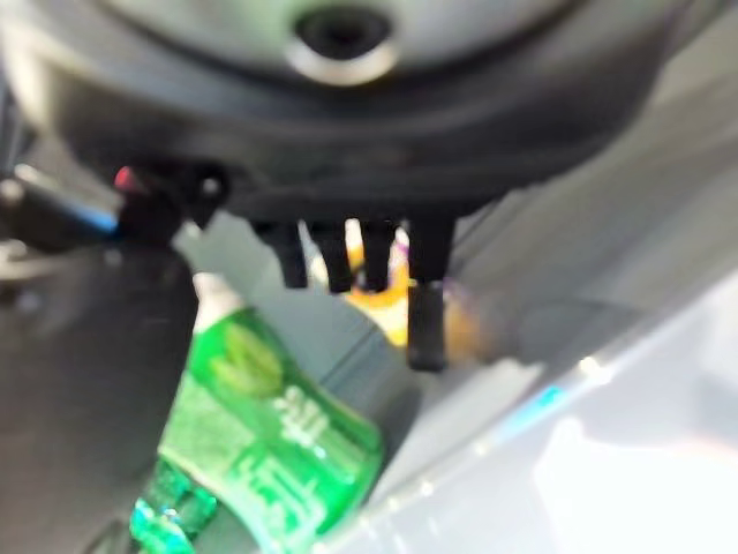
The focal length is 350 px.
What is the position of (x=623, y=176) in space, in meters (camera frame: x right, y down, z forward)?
(0.131, -0.058, 0.179)

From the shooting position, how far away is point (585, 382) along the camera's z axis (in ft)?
0.226

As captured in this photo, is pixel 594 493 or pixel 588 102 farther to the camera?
pixel 594 493

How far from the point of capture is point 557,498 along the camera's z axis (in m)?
0.072

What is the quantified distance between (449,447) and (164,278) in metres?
0.076

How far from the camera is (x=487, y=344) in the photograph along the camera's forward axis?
132 millimetres

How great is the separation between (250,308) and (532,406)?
86 mm

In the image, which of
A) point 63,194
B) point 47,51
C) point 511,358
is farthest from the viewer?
point 511,358

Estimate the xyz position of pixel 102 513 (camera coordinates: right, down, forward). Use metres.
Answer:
(-0.050, 0.042, 0.064)

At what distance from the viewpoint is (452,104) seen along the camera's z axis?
48 mm

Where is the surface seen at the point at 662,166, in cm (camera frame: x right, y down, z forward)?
(13.2, -5.5, 15.5)

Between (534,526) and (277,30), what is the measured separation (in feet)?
0.327

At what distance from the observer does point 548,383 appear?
0.247 feet

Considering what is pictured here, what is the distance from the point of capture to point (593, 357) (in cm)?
6.9

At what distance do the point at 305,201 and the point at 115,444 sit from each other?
2.20 inches

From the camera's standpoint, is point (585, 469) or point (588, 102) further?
point (585, 469)

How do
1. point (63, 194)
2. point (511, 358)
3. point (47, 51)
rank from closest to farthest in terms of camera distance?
point (47, 51) → point (63, 194) → point (511, 358)

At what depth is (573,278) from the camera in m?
0.119

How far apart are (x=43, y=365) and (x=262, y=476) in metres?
0.067

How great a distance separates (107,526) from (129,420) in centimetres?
2.7

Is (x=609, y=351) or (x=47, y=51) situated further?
(x=609, y=351)

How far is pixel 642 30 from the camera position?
4.2 centimetres

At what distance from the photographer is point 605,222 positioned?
139 millimetres
